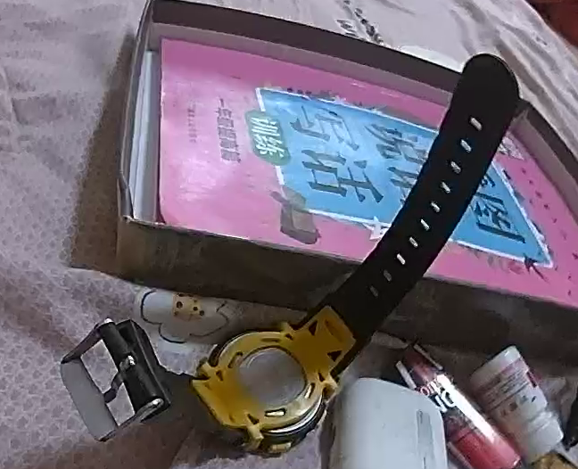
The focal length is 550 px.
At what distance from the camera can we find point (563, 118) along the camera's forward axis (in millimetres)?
513

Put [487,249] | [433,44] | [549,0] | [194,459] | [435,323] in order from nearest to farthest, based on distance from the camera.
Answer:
[194,459], [435,323], [487,249], [433,44], [549,0]

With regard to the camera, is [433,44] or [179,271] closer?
[179,271]

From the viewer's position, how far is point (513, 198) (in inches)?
13.43

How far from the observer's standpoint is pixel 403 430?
0.179m

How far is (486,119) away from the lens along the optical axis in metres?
0.135

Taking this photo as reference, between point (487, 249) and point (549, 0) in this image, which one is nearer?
point (487, 249)

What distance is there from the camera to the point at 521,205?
33.9 cm

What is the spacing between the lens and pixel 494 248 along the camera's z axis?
28.5 cm

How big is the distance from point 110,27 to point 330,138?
15.8 centimetres

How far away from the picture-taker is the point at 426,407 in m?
0.195

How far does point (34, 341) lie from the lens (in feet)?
0.494

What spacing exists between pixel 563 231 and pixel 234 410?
0.900ft

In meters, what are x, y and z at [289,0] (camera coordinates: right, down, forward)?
(0.012, -0.220, 0.487)

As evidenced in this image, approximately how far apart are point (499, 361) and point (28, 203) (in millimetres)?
202

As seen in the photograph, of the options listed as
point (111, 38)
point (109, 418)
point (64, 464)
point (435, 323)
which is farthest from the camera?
point (111, 38)

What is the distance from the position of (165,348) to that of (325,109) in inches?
8.14

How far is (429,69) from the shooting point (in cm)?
39.1

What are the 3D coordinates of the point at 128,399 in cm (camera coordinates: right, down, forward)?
(-3.0, 3.1, 9.7)

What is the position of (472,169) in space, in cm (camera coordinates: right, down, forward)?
(5.1, -1.9, 14.5)

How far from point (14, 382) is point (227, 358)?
0.069 meters

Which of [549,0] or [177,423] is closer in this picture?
[177,423]

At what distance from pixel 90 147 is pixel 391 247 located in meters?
0.141
